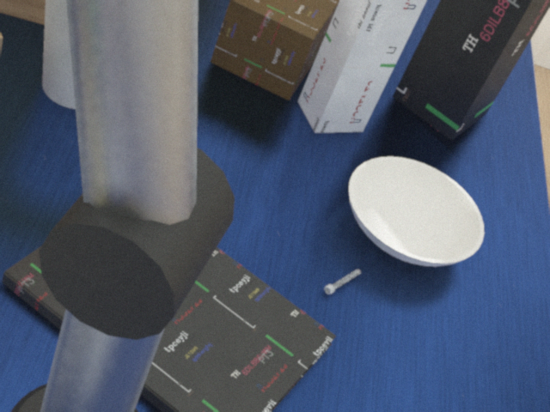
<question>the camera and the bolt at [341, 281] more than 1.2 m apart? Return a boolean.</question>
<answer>false</answer>
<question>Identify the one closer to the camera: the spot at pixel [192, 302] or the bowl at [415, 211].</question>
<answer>the spot at pixel [192, 302]</answer>
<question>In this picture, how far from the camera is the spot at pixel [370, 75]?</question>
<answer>0.747 m</answer>
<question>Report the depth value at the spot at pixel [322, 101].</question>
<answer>0.760 m</answer>
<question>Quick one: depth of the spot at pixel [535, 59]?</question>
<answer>2.600 m</answer>
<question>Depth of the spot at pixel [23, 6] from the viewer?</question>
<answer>0.756 m</answer>
